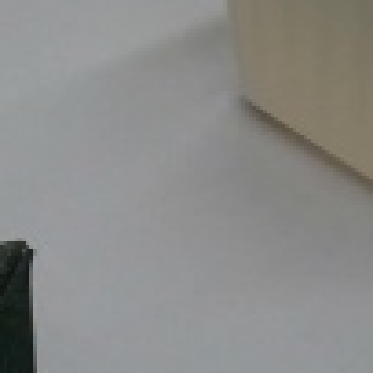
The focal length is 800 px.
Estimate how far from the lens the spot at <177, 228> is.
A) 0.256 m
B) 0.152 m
A

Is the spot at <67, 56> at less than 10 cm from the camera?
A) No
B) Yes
A

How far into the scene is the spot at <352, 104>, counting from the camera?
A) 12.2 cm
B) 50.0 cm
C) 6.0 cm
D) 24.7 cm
D

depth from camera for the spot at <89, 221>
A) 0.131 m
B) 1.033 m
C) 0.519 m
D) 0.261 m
D

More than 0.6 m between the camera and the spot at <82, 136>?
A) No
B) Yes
A

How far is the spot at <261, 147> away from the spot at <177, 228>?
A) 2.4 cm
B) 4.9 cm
B

